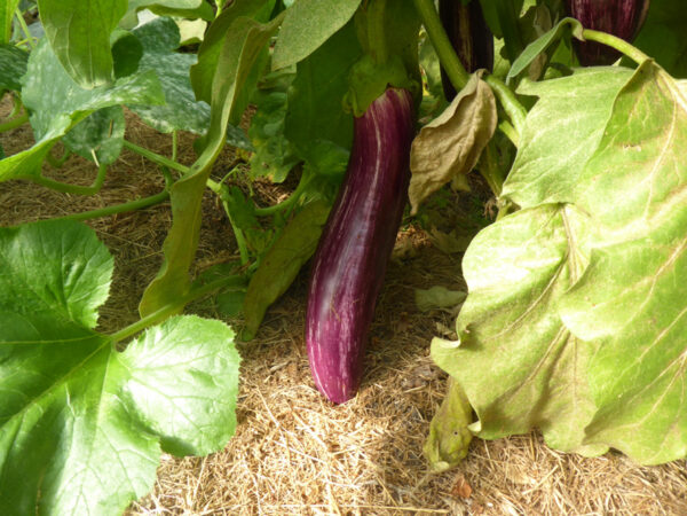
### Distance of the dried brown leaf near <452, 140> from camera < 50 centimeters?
no

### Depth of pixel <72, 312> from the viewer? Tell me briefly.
Depth: 65.8 centimeters.

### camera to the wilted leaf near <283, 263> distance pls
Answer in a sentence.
It's roughly 78.4 centimeters from the lens.

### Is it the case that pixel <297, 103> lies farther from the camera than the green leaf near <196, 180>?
yes

